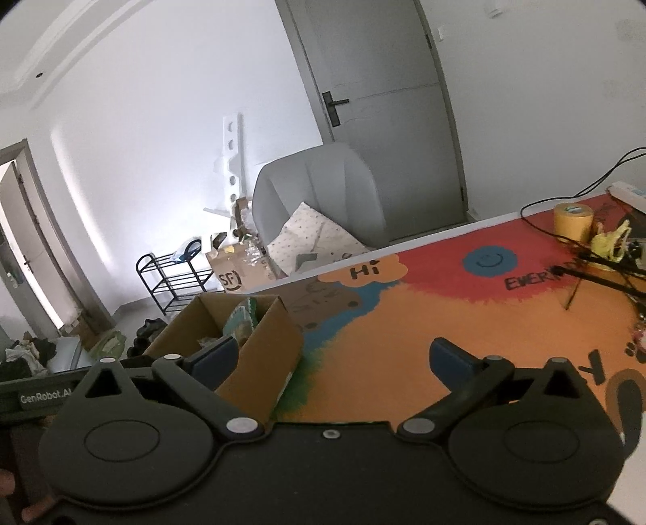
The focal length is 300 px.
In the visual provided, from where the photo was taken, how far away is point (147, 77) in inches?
59.56

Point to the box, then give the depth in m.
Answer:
(258, 347), 0.308 m

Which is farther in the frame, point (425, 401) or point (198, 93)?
point (198, 93)

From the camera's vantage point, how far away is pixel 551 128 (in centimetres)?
80.3

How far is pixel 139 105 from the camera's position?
1.61m

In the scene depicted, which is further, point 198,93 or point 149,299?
point 149,299

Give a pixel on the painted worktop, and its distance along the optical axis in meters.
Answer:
(444,323), 0.376 meters

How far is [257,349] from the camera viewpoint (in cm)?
30.6

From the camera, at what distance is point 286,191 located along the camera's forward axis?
1121mm

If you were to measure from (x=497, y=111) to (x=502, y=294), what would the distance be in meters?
1.23

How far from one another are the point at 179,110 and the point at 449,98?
1.80 metres

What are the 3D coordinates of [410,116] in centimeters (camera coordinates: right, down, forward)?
(50.6, -96.4, 172.5)

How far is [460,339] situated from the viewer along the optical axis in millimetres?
343

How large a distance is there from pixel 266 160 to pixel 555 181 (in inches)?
65.01

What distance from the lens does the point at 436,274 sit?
47.2cm

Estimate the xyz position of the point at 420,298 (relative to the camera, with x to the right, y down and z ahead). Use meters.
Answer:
(0.133, 0.047, 0.435)

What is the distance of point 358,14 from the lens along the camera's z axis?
1388mm

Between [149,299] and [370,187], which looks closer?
[370,187]

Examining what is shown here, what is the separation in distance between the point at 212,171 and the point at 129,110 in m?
0.87
